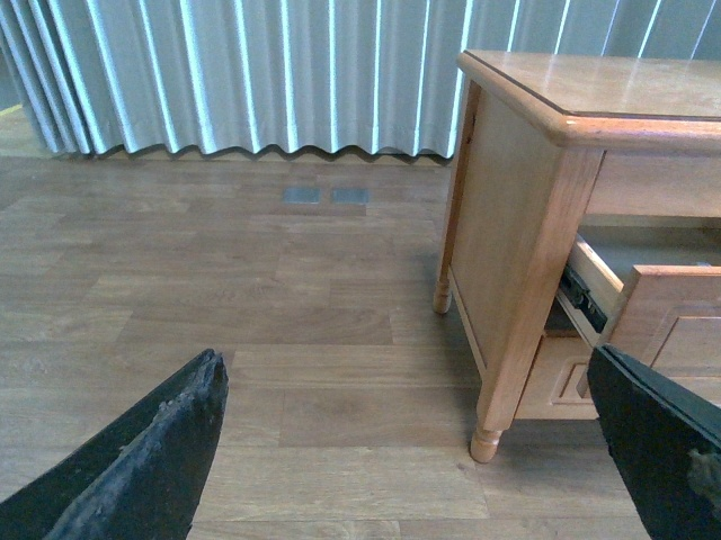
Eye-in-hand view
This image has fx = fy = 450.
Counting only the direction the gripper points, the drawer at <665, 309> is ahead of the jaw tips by 8.6in.
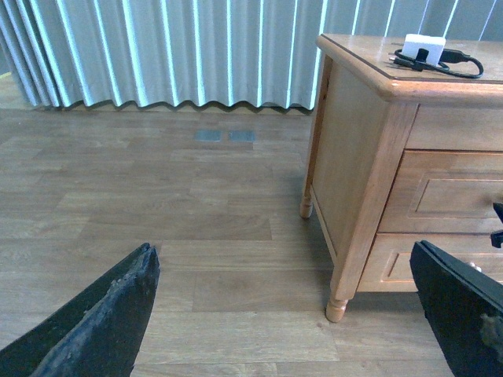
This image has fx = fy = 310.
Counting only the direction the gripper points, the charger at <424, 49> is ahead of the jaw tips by 13.8in.
